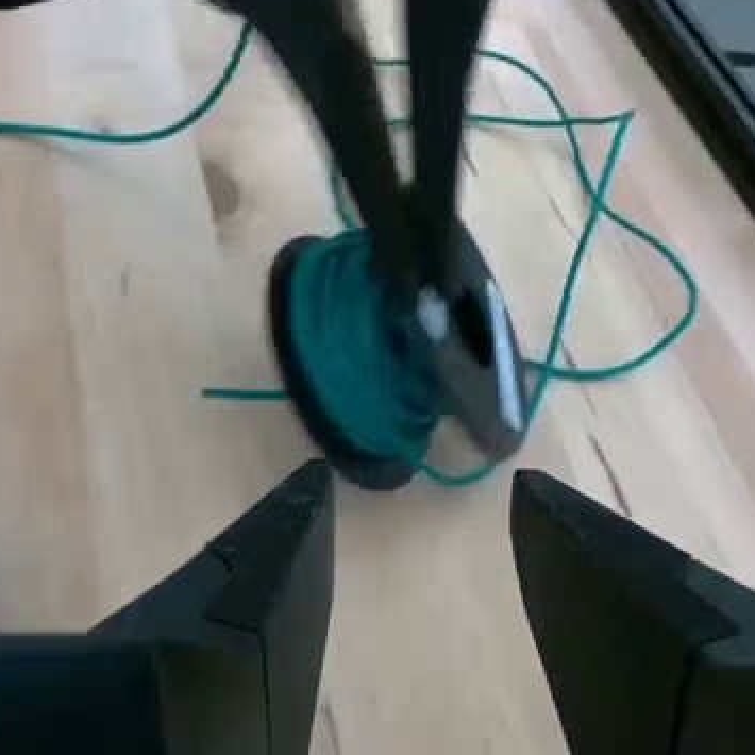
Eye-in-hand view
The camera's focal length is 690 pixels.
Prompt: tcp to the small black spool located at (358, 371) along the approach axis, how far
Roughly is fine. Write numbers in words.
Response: fifty-four millimetres

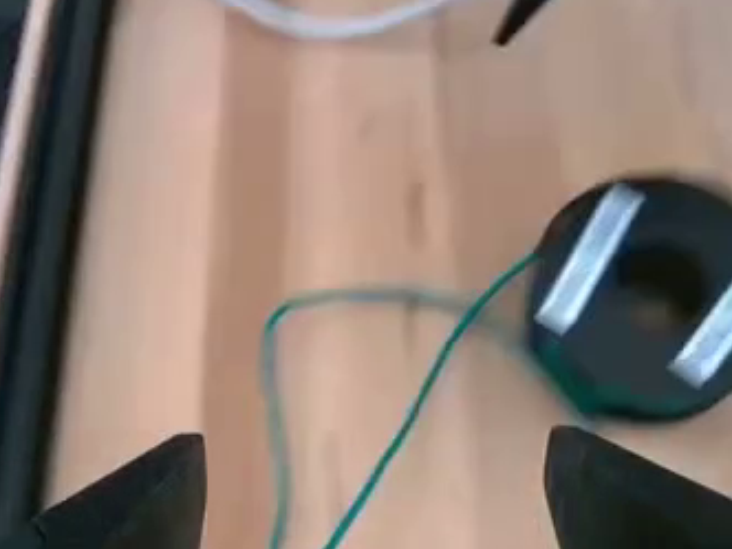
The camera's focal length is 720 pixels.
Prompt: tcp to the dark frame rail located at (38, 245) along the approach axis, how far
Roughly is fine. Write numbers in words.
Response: one hundred fifty-three millimetres

